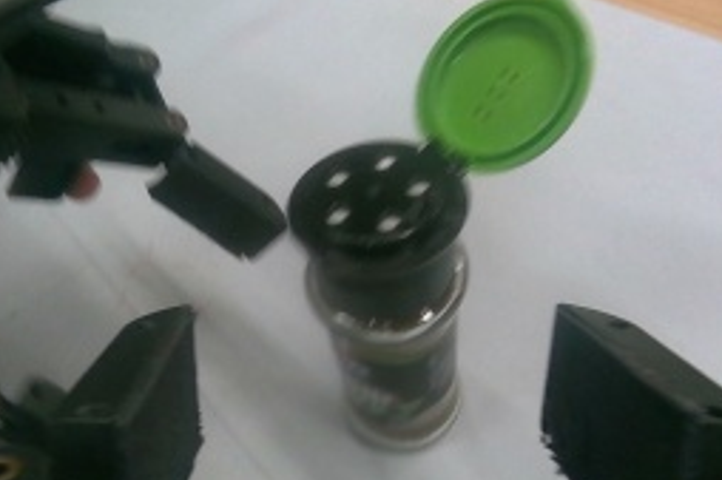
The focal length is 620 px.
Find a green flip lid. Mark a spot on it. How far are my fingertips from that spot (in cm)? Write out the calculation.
Where the fingertips would meet: pixel (366, 350), depth ≈ 11.2 cm
Green flip lid: pixel (504, 80), depth ≈ 14.1 cm
Ahead = object depth - fingertip depth = 14.1 - 11.2 = 2.9 cm
Right of the fingertips ≈ 3.4 cm
Down from the fingertips ≈ -6.0 cm
Straight-line distance = √(ahead² + right² + down²) = √(2.9² + 3.4² + (-6.0)²) = 7.5 cm
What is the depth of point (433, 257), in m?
0.128
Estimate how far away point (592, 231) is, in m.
0.250
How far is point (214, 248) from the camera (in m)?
0.280
